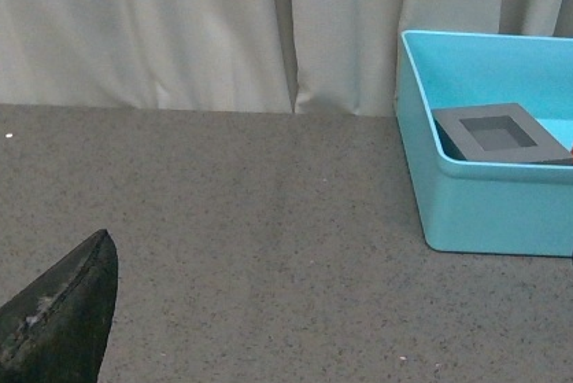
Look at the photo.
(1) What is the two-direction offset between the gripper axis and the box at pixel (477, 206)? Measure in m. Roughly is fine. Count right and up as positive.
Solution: (0.14, -0.19)
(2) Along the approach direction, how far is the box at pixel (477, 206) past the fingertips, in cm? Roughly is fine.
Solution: 26
